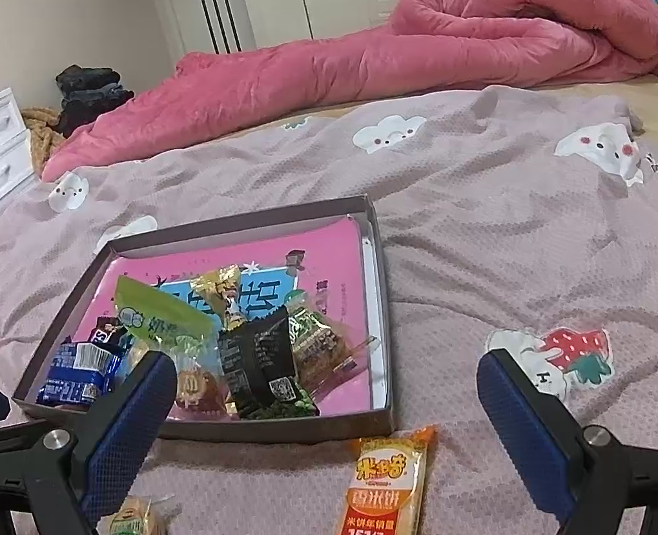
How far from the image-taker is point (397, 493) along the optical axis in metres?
0.159

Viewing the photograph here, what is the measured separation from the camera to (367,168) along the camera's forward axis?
1.407 ft

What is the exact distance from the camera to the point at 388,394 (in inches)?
7.97

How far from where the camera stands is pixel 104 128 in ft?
2.572

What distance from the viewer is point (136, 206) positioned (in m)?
0.497

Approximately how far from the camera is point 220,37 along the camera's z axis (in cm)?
290.8

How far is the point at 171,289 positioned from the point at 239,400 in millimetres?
181

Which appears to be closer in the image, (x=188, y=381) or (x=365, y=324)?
(x=188, y=381)

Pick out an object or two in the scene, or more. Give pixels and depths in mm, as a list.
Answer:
- rumpled pink quilt [399,62]: 679 mm
- orange rice-cracker pack [378,508]: 157 mm
- bed [560,255]: 276 mm

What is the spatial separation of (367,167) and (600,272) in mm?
271

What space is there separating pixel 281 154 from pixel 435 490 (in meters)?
0.457

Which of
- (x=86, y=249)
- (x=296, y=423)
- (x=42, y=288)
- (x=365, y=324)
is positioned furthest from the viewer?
(x=86, y=249)

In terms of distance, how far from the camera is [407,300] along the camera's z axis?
0.292m

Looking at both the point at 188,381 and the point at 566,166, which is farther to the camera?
the point at 566,166

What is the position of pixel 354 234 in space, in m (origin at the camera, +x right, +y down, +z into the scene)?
(0.023, -0.029, 0.355)

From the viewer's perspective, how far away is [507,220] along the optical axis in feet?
1.015

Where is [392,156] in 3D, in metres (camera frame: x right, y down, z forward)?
(0.072, -0.126, 0.436)

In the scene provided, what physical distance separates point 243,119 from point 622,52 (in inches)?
37.03
